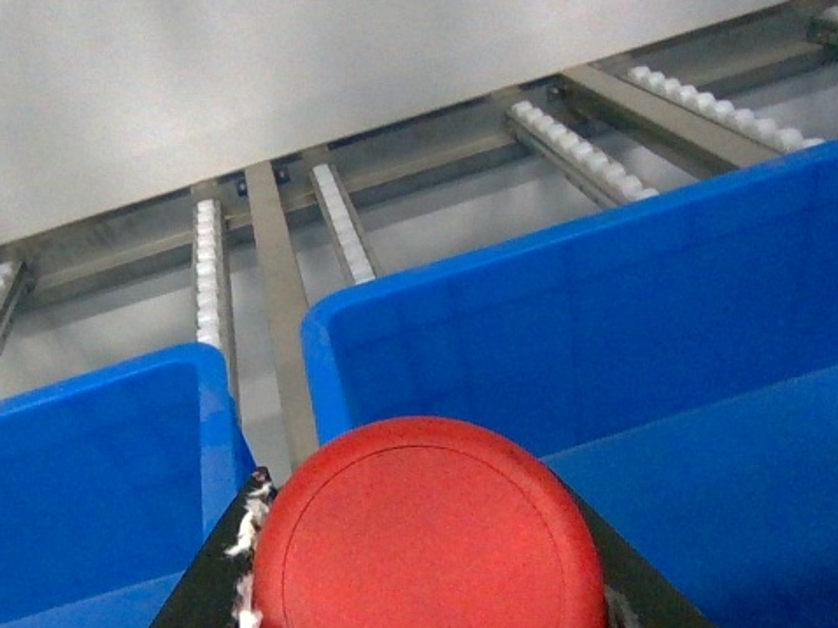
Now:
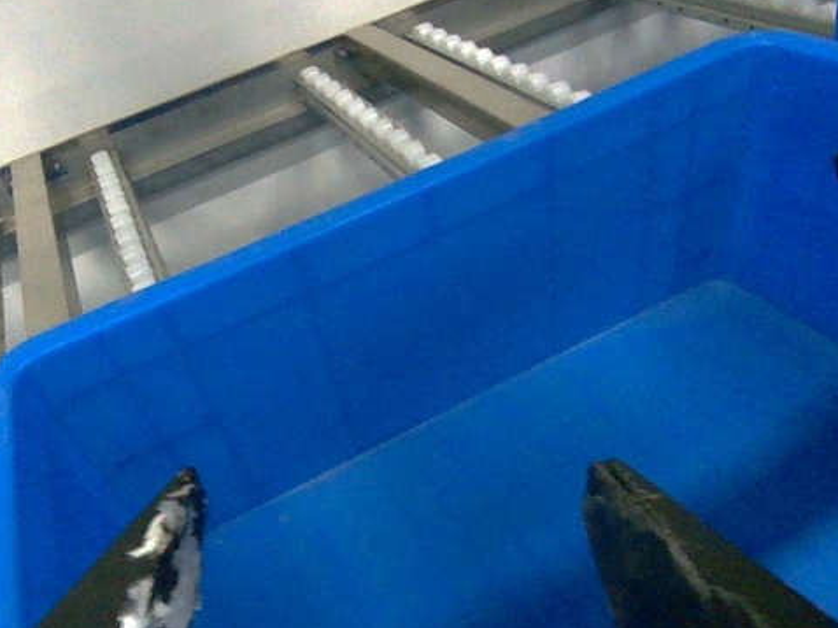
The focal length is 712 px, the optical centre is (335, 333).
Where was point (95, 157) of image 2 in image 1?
[317, 169]
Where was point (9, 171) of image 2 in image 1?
[242, 174]
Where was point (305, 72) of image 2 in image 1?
[518, 106]
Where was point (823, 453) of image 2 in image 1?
out of view
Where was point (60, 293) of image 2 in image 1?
[296, 279]
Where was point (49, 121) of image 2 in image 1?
[279, 136]
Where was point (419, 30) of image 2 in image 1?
[635, 73]
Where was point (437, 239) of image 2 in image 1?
[695, 249]
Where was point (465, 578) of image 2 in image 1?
[685, 565]
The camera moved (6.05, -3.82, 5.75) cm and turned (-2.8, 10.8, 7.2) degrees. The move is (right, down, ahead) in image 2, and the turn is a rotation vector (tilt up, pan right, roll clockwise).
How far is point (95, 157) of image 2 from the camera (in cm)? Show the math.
Match in image 1: (317, 169)
Lens distortion: small
Without the rotation = (317, 169) rotated by (2.8, -10.8, -7.2) degrees = (156, 139)
Parallax in x = 156 - 95 = 61 px
Pixels from centre = 156 - 335 = -179 px
Depth = (focal length × move right - pixels from centre × move ahead) / parallax = (712 × 6.05 - (-179) × 5.75) / 61 = (4307.6 - (-1029.25)) / 61 = 5336.85 / 61 = 87.5 cm
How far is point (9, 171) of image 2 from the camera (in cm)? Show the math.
Match in image 1: (242, 174)
Lens distortion: small
Without the rotation = (242, 174) rotated by (2.8, -10.8, -7.2) degrees = (75, 151)
Parallax in x = 75 - 9 = 66 px
Pixels from centre = 75 - 335 = -260 px
Depth = (focal length × move right - pixels from centre × move ahead) / parallax = (712 × 6.05 - (-260) × 5.75) / 66 = (4307.6 - (-1495)) / 66 = 5802.6 / 66 = 87.9 cm
